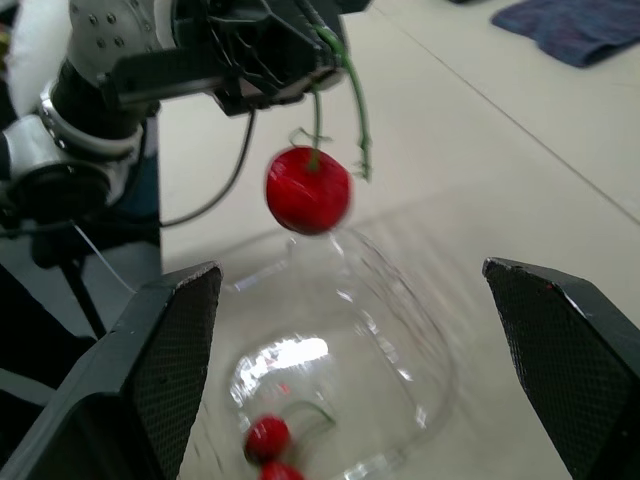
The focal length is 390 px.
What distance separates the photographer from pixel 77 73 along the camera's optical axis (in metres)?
0.238

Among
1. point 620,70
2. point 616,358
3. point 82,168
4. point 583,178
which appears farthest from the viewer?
point 620,70

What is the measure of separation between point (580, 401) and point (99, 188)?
1.003 ft

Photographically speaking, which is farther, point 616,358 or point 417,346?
point 417,346

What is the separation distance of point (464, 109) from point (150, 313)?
0.442 m

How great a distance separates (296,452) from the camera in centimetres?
25.2

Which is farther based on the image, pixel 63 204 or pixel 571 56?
pixel 571 56

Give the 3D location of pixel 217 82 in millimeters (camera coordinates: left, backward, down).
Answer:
(39, -149, -61)

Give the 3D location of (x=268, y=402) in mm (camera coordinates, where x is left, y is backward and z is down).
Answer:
(36, -278, 114)

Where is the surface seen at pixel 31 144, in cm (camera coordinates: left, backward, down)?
(19.4, -26.2, -6.6)

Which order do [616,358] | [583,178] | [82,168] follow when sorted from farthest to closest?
1. [583,178]
2. [82,168]
3. [616,358]

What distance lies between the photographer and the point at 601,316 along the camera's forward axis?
0.066 m

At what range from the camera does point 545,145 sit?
372 mm

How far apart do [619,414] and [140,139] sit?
0.328 m

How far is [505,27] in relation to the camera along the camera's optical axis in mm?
516

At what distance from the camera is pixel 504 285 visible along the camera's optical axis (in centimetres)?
9.4

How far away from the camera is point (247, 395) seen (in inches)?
11.22

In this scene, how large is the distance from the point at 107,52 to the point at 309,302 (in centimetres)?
22.0

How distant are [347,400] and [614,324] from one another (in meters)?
0.225

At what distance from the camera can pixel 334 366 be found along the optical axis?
285 mm

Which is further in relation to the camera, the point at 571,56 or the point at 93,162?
the point at 571,56

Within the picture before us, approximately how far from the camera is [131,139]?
0.285 m

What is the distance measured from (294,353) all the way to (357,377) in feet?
0.171
